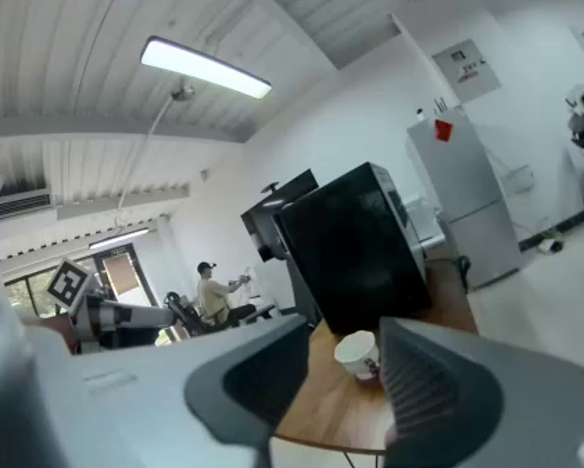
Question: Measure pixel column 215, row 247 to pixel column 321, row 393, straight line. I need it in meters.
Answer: 3.845 m.

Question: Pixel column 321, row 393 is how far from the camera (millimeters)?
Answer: 466 mm.

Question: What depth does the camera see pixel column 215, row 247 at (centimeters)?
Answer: 400.1 cm.

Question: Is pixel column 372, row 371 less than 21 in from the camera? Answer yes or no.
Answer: Yes.

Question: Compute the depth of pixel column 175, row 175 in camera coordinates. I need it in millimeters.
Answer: 3378 mm.

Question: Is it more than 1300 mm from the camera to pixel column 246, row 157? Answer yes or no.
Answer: Yes.

